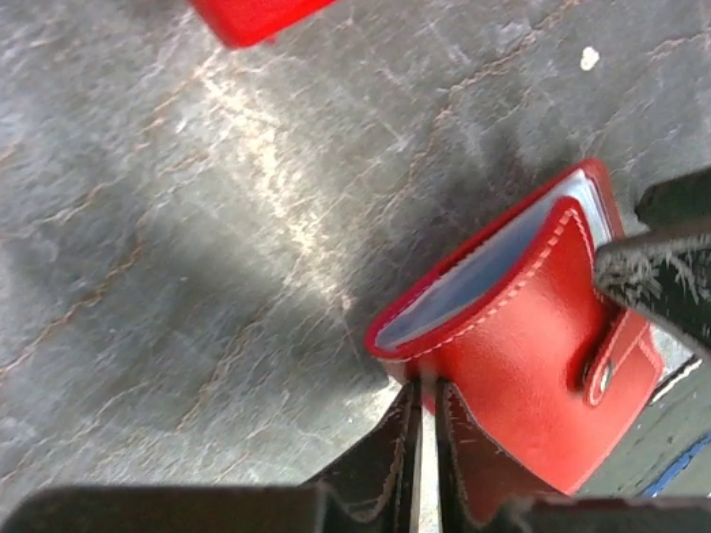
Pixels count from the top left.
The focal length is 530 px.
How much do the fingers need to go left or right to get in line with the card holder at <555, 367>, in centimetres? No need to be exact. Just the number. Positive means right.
+3

